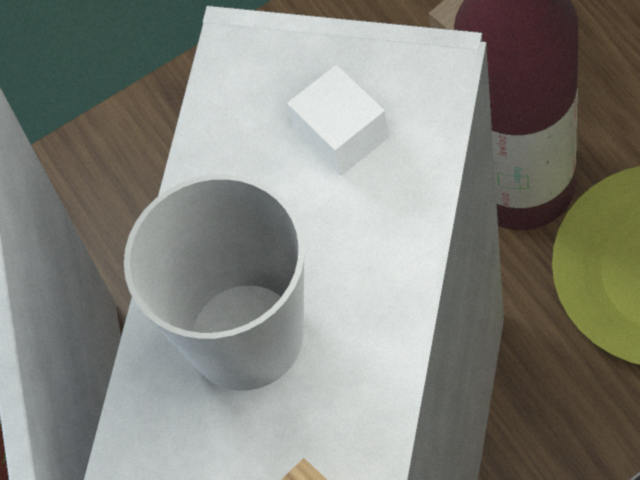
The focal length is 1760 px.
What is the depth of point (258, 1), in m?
2.437
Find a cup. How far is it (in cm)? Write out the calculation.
Position in the image: (222, 277)
Edge pixels: (126, 280), (303, 282)
Apparent size = sqrt((303 - 126)^2 + (282 - 280)^2) = 177 px
Real size: about 8.9 cm
Depth = focal length * real size / apparent size = 1760 * 8.9 / 177 = 88.5 cm
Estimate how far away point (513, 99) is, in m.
1.249
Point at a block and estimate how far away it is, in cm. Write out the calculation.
Position in the image: (338, 120)
Edge pixels: (307, 87), (371, 151)
Apparent size = sqrt((371 - 307)^2 + (151 - 87)^2) = 91 px
Real size: about 5.2 cm
Depth = focal length * real size / apparent size = 1760 * 5.2 / 91 = 100.6 cm
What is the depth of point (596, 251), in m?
1.408
